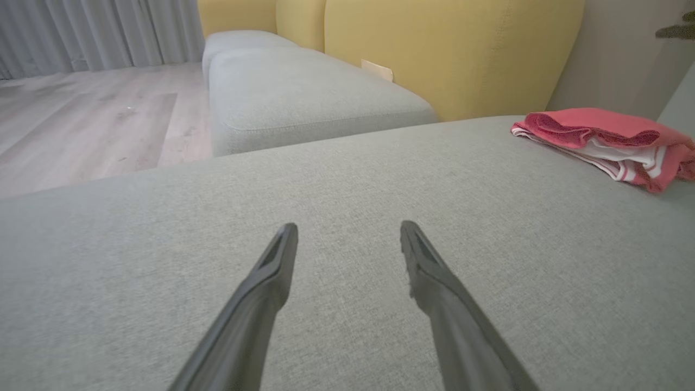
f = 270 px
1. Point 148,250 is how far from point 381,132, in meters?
0.342 m
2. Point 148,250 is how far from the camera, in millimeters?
200 mm
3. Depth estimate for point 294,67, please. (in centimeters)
85.8 cm
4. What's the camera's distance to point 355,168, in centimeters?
30.7 cm
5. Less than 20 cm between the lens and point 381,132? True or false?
False
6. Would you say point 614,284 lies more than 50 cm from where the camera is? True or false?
False
